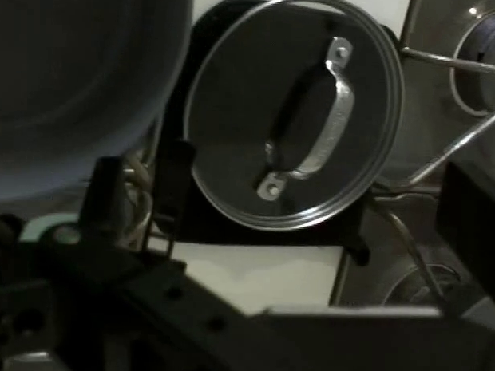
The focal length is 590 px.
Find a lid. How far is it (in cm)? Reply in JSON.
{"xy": [293, 104], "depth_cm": 41.0}
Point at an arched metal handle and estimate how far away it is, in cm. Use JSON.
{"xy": [272, 186], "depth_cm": 40.6}
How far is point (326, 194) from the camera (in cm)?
43.5
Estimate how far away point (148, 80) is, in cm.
30.7
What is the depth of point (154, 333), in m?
0.085
